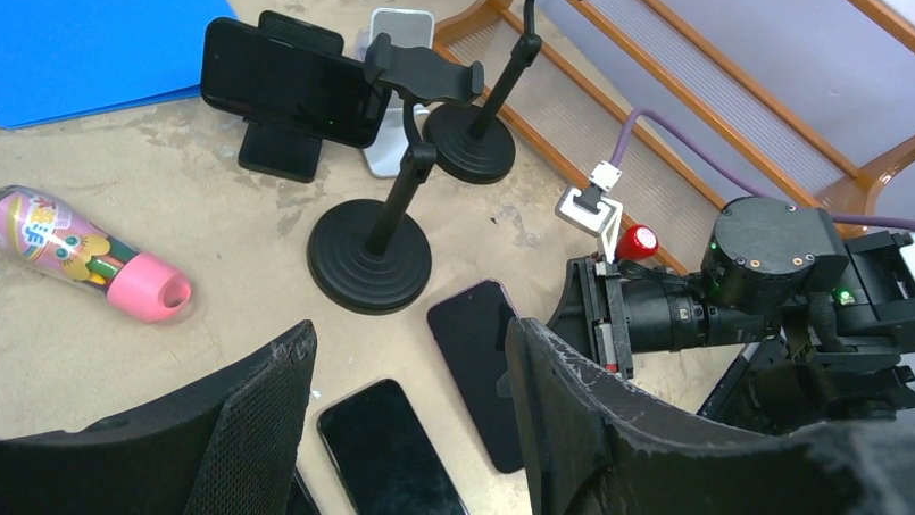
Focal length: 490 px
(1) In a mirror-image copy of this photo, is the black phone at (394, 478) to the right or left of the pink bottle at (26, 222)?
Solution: left
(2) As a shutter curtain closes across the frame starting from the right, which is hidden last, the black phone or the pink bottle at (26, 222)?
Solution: the pink bottle
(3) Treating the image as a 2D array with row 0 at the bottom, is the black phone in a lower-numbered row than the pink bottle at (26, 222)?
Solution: yes
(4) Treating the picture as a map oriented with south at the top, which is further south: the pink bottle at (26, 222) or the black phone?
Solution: the pink bottle
